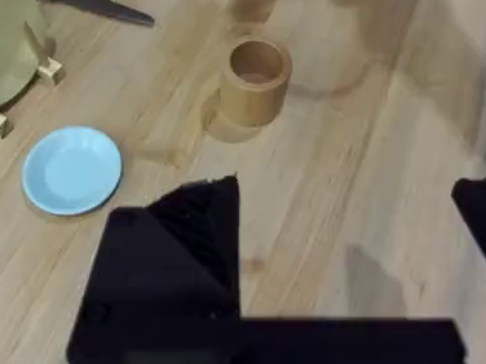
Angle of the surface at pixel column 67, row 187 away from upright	88 degrees
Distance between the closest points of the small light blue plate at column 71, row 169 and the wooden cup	9.3 cm
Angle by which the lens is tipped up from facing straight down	23 degrees
